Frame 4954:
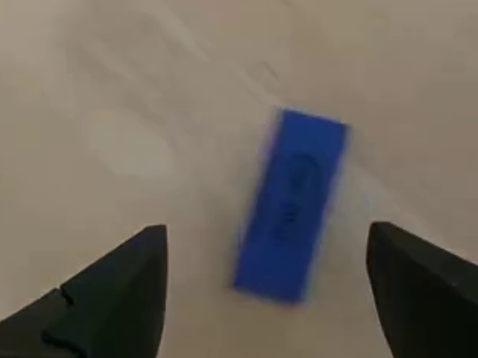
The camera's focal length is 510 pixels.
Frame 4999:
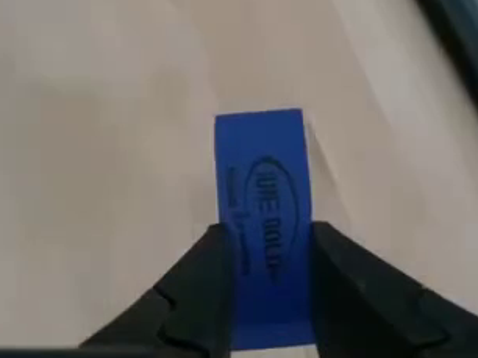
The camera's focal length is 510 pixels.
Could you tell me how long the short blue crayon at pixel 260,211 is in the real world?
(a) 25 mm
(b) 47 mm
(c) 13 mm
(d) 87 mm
b
